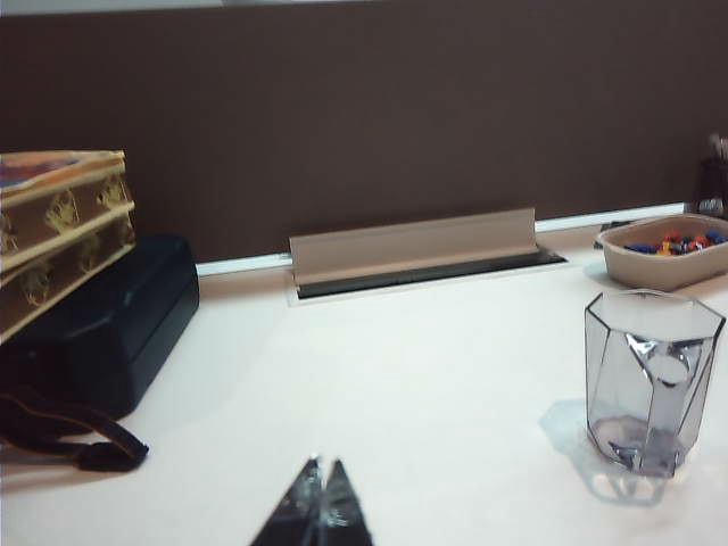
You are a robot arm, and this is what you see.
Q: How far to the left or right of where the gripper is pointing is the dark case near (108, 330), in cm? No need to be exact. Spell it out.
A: twenty centimetres left
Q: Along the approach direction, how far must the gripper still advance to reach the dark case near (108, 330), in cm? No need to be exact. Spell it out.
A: twenty-seven centimetres
